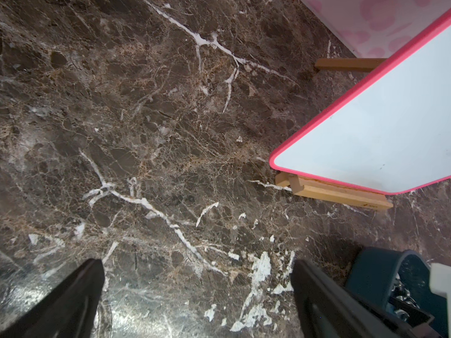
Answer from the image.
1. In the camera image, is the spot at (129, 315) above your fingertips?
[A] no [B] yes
[A] no
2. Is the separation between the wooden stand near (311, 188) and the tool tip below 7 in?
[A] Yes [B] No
[B] No
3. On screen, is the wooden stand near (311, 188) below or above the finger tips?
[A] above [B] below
[A] above
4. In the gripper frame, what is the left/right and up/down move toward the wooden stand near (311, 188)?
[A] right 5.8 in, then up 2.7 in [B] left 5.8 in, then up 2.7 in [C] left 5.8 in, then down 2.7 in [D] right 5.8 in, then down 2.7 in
[D] right 5.8 in, then down 2.7 in
